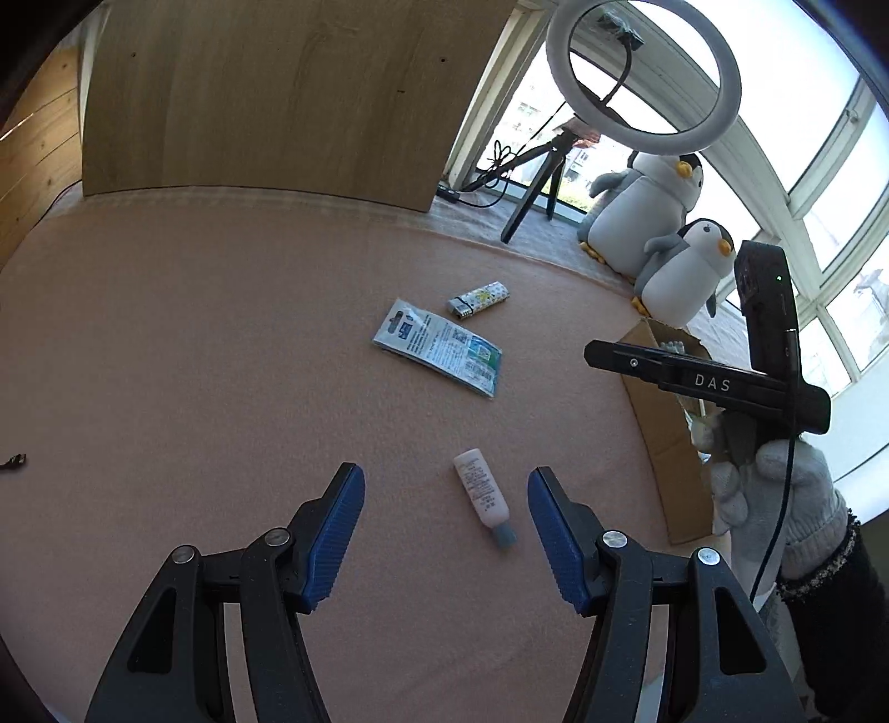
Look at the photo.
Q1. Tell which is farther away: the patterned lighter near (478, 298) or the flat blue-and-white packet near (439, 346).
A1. patterned lighter

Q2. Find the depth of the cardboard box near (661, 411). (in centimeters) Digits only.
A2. 31.2

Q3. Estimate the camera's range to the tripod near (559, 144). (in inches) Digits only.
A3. 15.1

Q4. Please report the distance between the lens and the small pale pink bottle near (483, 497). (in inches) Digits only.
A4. 8.6

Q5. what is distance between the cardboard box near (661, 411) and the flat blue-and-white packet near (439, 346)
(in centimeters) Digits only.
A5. 24.4

